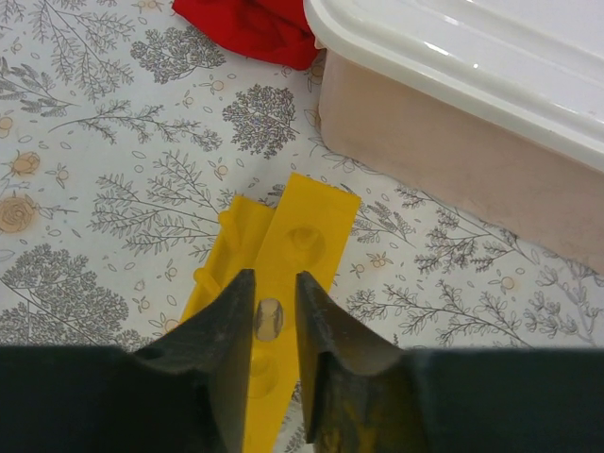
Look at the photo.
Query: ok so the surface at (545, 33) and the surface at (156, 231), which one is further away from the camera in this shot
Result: Probably the surface at (156, 231).
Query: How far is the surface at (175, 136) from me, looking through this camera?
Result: Its depth is about 30.6 cm.
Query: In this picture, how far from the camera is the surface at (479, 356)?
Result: The camera is 3.4 cm from the surface at (479, 356).
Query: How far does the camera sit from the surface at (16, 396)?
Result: I'd estimate 3.0 cm.
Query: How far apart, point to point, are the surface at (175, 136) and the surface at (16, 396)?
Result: It comes to 29.8 cm.
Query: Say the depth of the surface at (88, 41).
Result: 31.9 cm.
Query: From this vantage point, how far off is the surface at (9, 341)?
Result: Maybe 25.7 cm.
